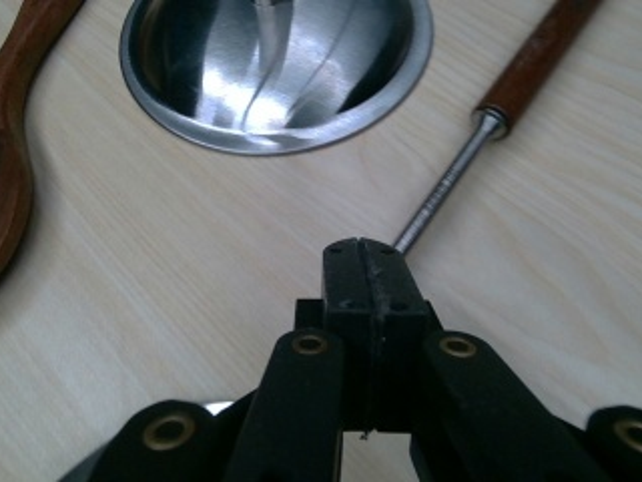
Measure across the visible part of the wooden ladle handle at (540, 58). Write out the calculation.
Real size ~ 1.6 cm
Opposite edges: (522, 45), (553, 68)
Size in the image = sqrt((553 - 522)**2 + (68 - 45)**2) = 39 px
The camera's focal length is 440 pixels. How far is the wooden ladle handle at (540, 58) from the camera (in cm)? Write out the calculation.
Depth = focal length * real size / size in the image = 440 * 1.6 / 39 = 18.1 cm
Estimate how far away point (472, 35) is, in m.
0.204
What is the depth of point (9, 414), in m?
0.144
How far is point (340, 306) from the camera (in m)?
0.077
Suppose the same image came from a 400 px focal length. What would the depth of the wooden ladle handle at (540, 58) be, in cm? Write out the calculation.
Depth = focal length * real size / size in the image = 400 * 1.6 / 39 = 16.4 cm
